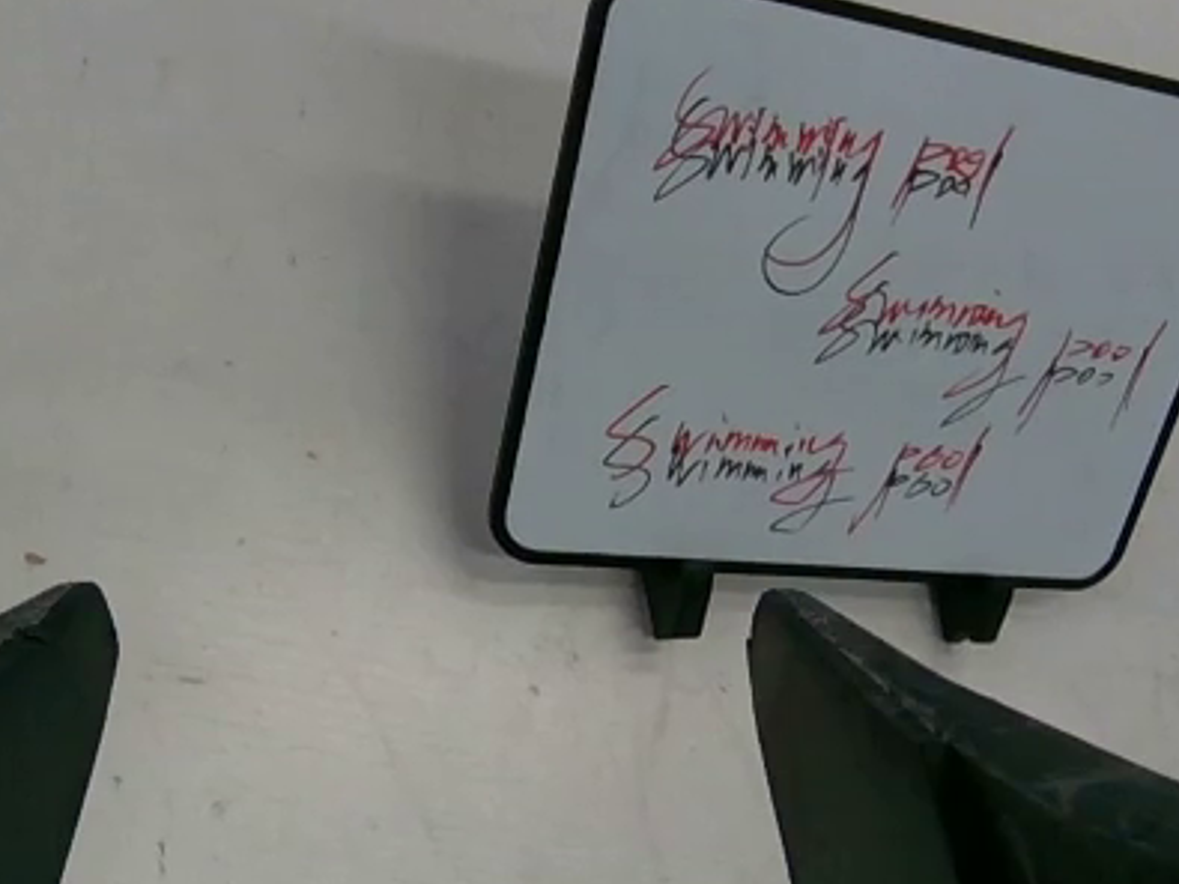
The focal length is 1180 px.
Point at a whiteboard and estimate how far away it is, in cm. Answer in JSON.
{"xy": [884, 276], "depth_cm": 43.2}
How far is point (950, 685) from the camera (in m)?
0.104
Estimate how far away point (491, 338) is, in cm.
48.5
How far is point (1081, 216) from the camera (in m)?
0.446
